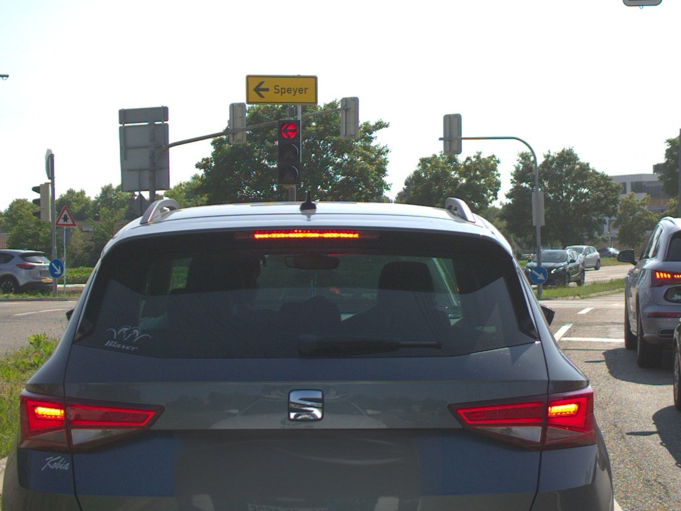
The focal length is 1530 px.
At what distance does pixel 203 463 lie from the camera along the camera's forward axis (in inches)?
158

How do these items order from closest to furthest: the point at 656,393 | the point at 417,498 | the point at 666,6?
the point at 417,498 < the point at 656,393 < the point at 666,6

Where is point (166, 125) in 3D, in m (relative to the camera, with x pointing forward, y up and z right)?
(51.95, 4.37, -5.89)

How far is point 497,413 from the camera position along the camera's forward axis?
4.01 meters

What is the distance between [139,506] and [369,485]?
61cm

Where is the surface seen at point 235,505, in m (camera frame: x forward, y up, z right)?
(3.95, -0.64, -0.27)

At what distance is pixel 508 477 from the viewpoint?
407 centimetres

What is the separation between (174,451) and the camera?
402cm

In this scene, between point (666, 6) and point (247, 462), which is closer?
point (247, 462)

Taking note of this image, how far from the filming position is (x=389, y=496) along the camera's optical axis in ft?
13.1

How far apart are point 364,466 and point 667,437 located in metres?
7.46

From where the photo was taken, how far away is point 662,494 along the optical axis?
8826 mm

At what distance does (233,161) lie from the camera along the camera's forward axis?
68.3 metres

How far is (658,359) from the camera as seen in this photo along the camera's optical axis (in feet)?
54.0

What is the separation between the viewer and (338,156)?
223 feet

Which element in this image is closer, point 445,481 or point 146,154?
point 445,481

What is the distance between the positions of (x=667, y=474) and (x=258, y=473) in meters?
6.06

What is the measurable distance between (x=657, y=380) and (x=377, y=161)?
53.2 metres

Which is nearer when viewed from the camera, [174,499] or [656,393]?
[174,499]

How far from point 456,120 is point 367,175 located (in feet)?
58.8

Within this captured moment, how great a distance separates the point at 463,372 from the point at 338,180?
66.3 m

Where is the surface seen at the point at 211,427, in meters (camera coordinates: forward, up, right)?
(3.96, -0.44, -0.33)

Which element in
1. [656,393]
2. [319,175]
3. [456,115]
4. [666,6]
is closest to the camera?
[656,393]
